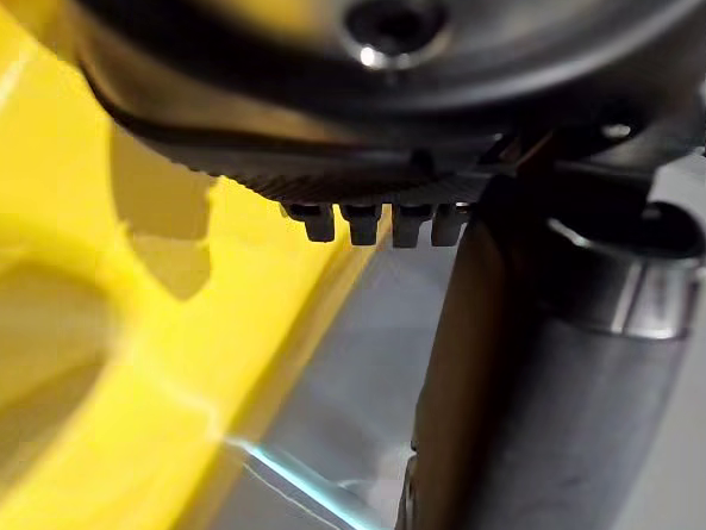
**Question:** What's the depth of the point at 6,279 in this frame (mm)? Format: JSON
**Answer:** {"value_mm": 96}

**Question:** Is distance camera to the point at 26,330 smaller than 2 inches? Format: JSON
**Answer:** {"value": false}

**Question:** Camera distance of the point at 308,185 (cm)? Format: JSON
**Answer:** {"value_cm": 6.9}

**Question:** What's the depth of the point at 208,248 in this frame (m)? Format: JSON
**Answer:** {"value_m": 0.159}

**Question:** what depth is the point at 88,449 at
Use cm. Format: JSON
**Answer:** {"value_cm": 15.2}

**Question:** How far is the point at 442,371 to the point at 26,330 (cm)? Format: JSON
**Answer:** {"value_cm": 11.6}

